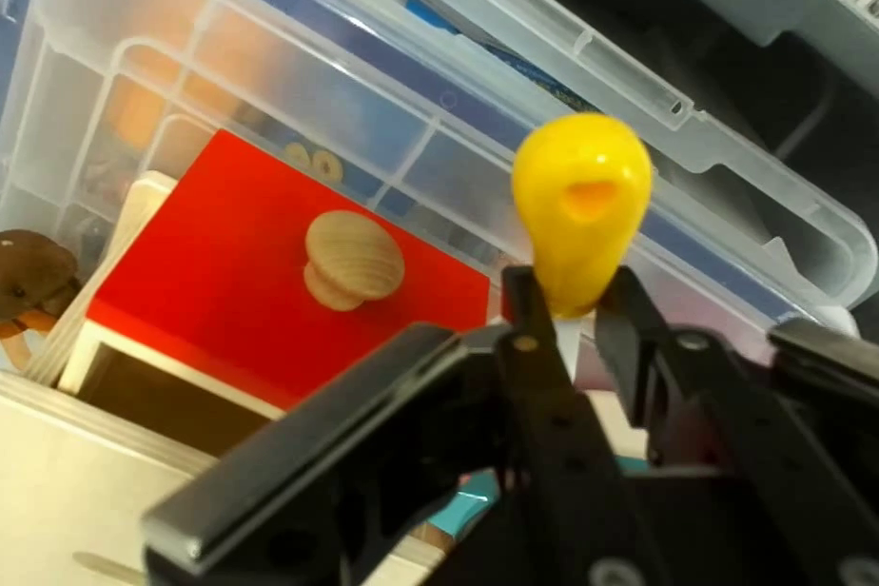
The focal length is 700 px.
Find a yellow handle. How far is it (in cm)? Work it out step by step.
Location: (581, 170)
Edges: (527, 229), (650, 195)
Apparent size = sqrt((650 - 527)^2 + (229 - 195)^2) = 128 px
Physical size ≈ 2.7 cm
Distance = focal length * physical size / apparent size = 700 * 2.7 / 128 = 14.8 cm
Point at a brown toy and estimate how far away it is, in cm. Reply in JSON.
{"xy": [28, 287], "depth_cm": 27.9}
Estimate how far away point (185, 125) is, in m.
0.26
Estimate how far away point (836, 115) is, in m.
0.40
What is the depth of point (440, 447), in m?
0.12
